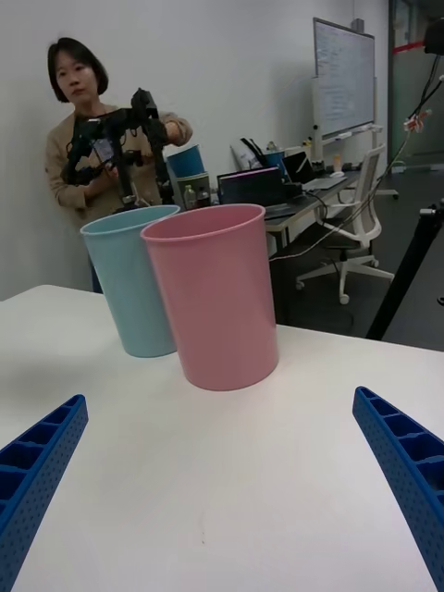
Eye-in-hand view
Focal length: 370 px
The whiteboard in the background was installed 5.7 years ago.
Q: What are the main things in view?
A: A pink bin, a light blue bin, a white table, a person holding a black device, a desk with laptops, an office chair and a whiteboard are in view.
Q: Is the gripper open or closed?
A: The gripper is open.
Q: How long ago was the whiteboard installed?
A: 5.7 years ago
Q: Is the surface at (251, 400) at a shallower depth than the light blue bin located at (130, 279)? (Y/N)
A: Y
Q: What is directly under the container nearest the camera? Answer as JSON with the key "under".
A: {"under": "white table"}
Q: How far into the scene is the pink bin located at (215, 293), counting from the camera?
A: about 434 millimetres
